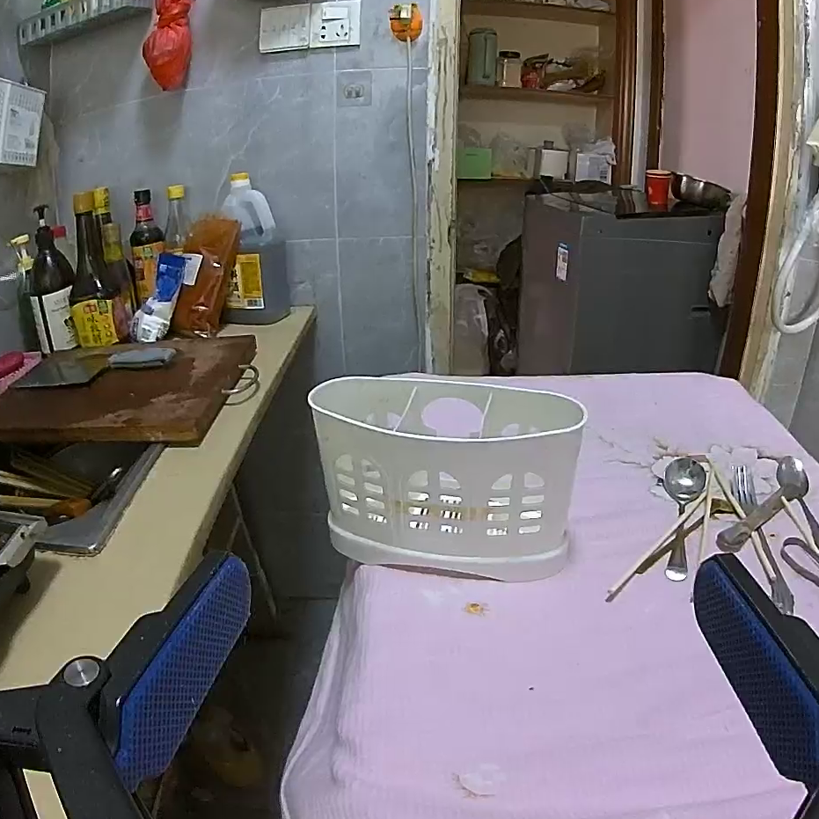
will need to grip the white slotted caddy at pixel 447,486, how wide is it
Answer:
Approx. 17.5 centimeters.
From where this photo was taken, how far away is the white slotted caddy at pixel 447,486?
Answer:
Approx. 34.6 centimeters.
